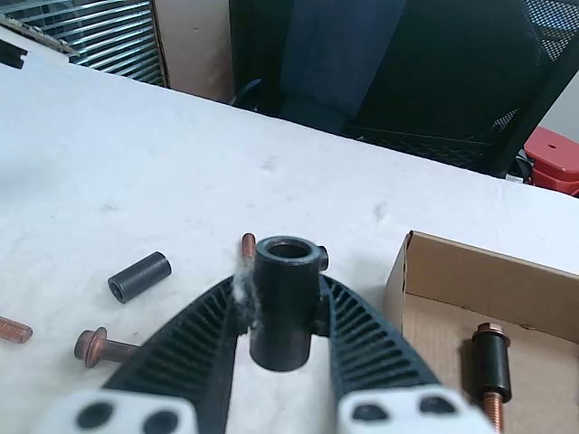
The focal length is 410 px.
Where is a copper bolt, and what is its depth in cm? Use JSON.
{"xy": [93, 347], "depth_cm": 20.8}
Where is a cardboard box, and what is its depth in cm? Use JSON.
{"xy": [447, 287], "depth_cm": 27.8}
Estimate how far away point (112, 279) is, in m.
0.240
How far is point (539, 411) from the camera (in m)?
0.233
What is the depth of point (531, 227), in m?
0.386
